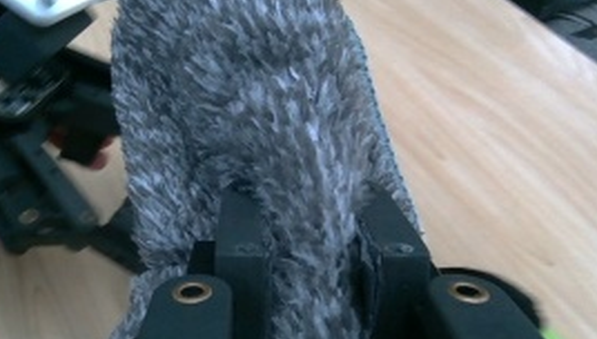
Determine the distance from the surface at (259, 41) to the surface at (43, 101). Use metres. Number only.
0.147
what's the real distance the surface at (491, 1) to the surface at (517, 141)
Use metres. Number only.
0.181
What's the distance to the surface at (192, 333) from the camera position, in metres? Number only.
0.061
